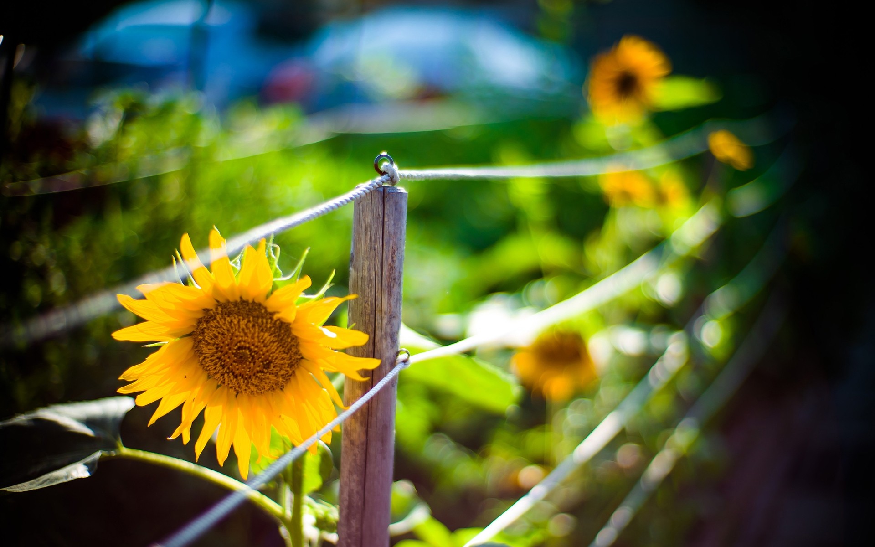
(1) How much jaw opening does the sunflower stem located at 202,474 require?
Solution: 7mm
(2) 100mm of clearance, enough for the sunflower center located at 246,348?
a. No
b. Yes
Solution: b
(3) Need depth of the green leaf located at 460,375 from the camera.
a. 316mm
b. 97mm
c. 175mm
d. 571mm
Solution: d
